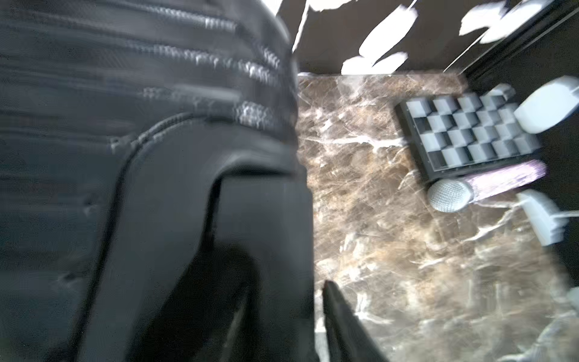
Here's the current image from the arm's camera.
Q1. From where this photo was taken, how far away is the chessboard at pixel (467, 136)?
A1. 37.0 centimeters

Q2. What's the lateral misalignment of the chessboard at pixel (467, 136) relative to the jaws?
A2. Right 33.3 centimeters

